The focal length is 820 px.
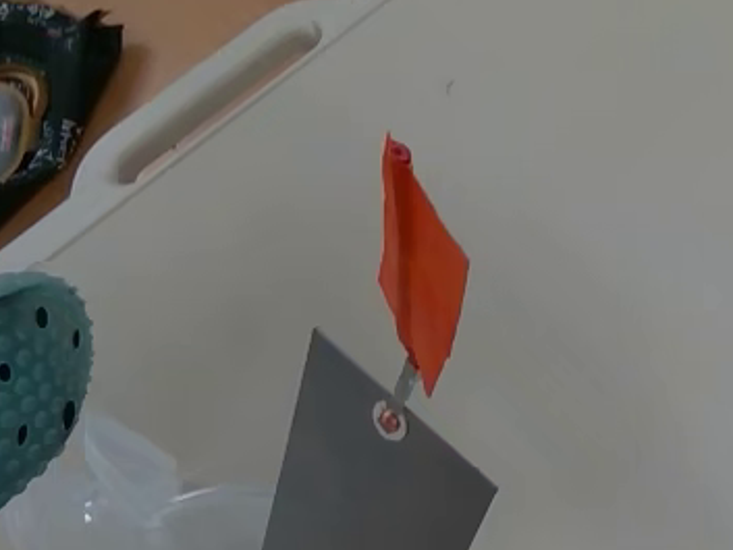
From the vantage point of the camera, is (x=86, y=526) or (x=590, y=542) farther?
(x=86, y=526)

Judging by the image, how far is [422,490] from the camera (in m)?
0.140

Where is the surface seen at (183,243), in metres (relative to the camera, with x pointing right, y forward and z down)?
(-0.067, 0.317, -0.011)

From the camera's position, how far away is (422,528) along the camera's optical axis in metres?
0.143

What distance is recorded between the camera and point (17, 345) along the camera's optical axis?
10.1 cm

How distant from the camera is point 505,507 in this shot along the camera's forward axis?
24.6 cm

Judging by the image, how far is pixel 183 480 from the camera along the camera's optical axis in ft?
0.912

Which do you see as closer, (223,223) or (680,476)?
(680,476)

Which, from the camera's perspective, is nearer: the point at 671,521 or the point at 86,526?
the point at 671,521

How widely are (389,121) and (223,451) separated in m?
0.137

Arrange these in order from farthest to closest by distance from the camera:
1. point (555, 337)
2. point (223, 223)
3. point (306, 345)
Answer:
point (223, 223) → point (306, 345) → point (555, 337)

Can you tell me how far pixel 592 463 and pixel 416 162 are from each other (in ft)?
0.425

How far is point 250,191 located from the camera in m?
0.320

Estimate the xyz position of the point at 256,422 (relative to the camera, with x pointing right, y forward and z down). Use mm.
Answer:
(-36, 280, 49)

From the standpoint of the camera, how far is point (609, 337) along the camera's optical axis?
0.260m

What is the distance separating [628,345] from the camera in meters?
0.257

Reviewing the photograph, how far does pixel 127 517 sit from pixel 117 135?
165mm

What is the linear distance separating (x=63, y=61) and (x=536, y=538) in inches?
21.94

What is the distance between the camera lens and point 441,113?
12.37 inches

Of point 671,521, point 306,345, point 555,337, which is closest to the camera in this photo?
point 671,521

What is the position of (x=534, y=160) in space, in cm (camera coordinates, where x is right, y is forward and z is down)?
(6.2, 29.5, -4.2)

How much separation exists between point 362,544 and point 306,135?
201 millimetres

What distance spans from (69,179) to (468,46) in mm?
414
